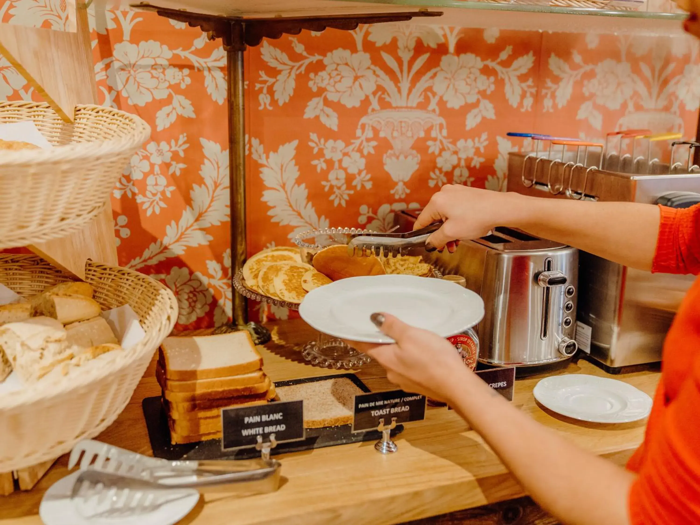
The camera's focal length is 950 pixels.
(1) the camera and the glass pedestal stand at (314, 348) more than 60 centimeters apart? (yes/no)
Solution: Yes.
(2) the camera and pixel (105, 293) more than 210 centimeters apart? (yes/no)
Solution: No.
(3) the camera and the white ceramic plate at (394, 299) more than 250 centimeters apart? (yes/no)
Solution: No.
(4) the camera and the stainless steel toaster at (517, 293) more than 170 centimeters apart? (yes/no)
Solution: No.
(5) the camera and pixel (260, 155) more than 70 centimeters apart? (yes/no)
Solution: Yes.
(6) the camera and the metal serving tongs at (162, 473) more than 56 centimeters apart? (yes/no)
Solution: Yes.
